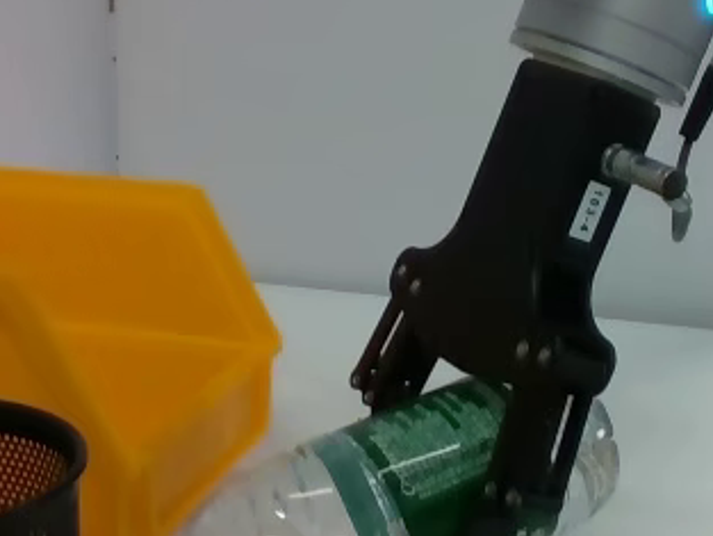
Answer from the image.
Depth estimate for the point at x=597, y=39, please. [m] Answer in a sentence. That's 0.38 m.
How much further from the lens than the point at x=133, y=302 is the point at x=652, y=236? [m] Tell me briefly. Roughly 0.25 m farther from the camera.
Estimate how far from the lens the point at x=162, y=131 is. [m] Tell me briefly. 0.86 m from the camera.
Give the depth of the point at x=490, y=19 relative to the camera. [m] Tell me briefly. 0.79 m or so.
Please tell me the depth of the point at x=445, y=108 as seen from the camera. [m] Tell me briefly. Close to 0.81 m.
